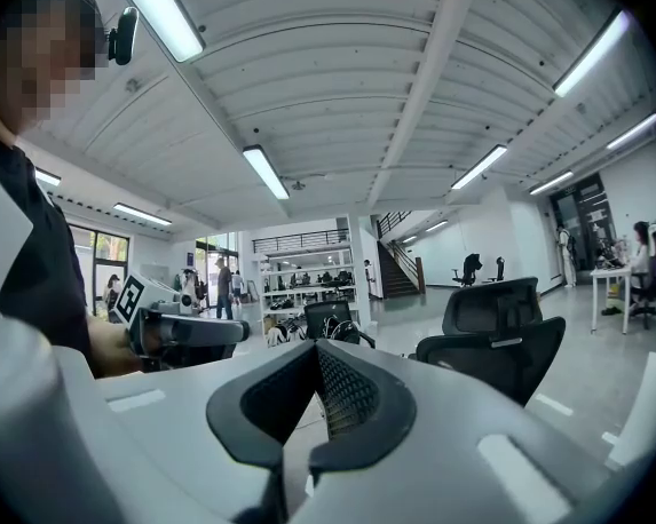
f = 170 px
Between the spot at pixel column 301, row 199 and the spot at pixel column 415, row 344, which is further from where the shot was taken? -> The spot at pixel column 301, row 199
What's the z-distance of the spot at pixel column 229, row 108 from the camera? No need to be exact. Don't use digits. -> One hundred sixteen centimetres
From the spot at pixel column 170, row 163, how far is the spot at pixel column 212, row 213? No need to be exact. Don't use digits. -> One hundred eighty-nine centimetres
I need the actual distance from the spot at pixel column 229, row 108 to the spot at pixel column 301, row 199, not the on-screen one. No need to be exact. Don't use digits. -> Two hundred thirty-seven centimetres
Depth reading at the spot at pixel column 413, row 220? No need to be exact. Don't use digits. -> Five hundred seven centimetres
